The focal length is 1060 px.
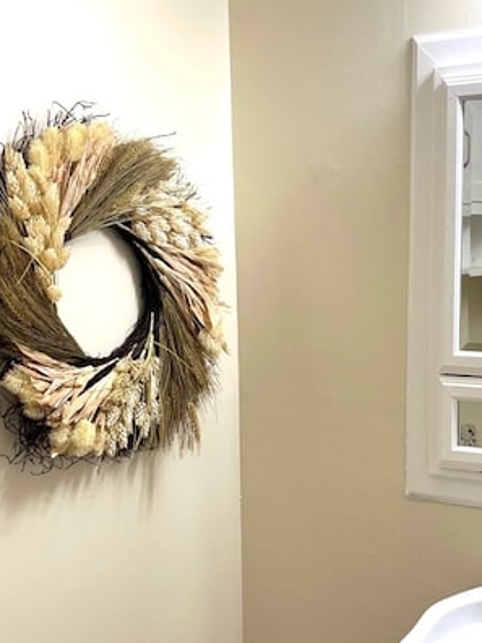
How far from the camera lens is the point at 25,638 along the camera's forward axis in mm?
1847

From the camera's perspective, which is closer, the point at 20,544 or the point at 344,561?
the point at 20,544

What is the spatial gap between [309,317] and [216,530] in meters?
0.50

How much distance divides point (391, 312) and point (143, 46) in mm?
686

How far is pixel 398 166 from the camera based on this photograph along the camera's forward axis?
202 centimetres

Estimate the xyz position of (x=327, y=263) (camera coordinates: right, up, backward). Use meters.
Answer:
(0.17, 0.12, -2.14)

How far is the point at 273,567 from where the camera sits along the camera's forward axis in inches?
89.7

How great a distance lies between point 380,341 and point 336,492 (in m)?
0.34

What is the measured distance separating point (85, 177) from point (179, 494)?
696 millimetres

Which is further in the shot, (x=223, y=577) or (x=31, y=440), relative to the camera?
(x=223, y=577)

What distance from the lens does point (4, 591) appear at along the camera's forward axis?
181 centimetres

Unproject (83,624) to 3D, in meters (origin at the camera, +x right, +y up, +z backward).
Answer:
(-0.29, -0.56, -1.96)

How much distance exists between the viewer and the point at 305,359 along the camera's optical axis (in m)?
2.19

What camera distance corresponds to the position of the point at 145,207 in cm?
193

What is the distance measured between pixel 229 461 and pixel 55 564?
20.1 inches

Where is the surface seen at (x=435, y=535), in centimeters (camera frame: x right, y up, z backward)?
(38, -42, -202)

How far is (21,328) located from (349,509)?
2.63ft

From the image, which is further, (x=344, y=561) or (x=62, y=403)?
(x=344, y=561)

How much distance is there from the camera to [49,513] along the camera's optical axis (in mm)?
1889

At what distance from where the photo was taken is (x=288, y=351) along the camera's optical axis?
222cm

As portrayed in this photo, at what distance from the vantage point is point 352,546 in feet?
7.05
